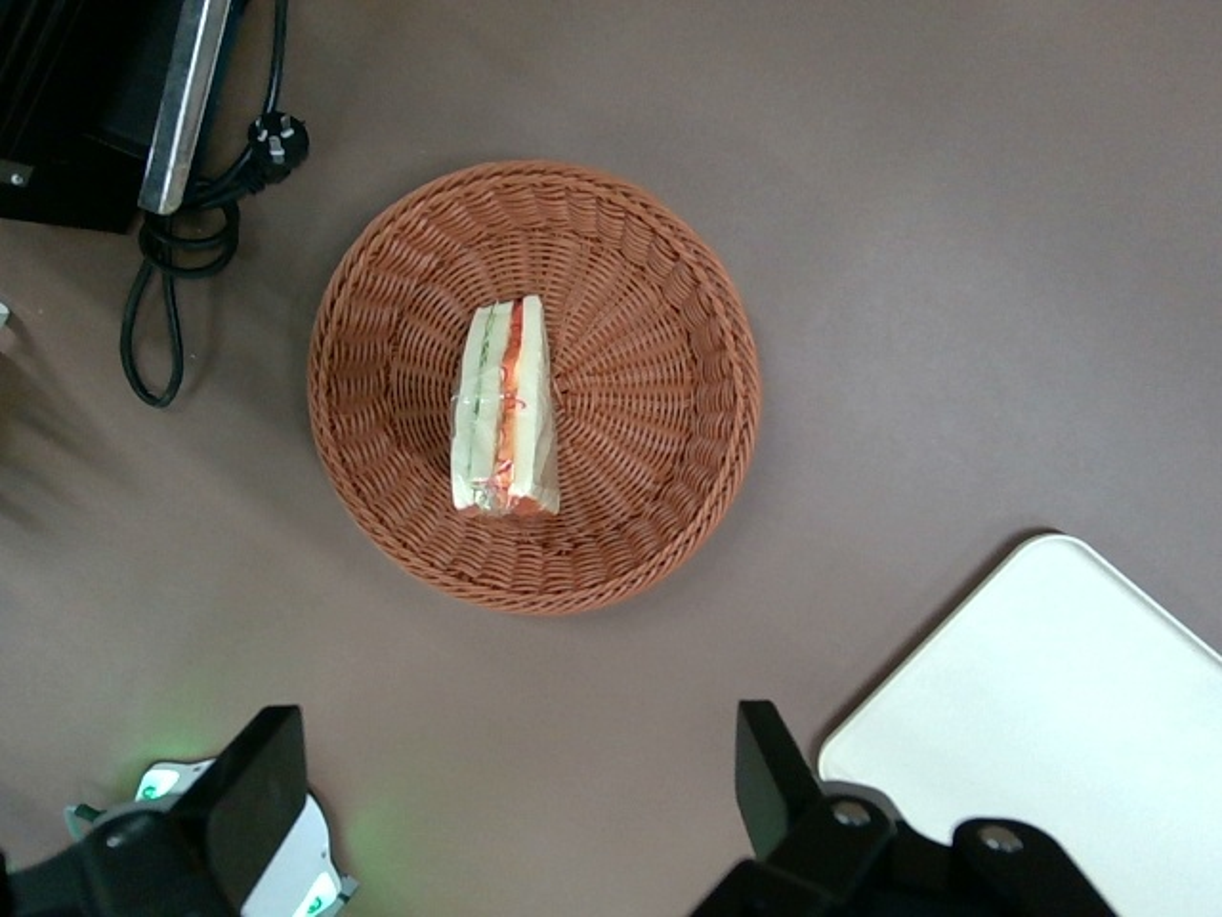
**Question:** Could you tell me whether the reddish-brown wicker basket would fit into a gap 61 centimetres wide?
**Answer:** yes

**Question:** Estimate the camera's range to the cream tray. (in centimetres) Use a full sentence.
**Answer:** The camera depth at the cream tray is 55.0 centimetres.

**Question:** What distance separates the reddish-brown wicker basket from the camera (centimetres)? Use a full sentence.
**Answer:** The reddish-brown wicker basket sits 50.6 centimetres from the camera.

